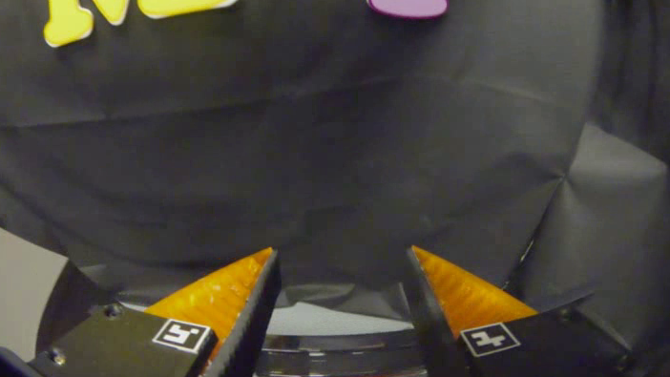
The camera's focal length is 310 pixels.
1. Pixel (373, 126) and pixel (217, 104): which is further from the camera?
pixel (373, 126)
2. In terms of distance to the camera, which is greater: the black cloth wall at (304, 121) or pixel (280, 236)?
pixel (280, 236)
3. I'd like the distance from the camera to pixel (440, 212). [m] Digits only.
0.667
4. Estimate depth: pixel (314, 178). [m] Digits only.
0.579
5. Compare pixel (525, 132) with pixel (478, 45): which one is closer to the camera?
pixel (478, 45)
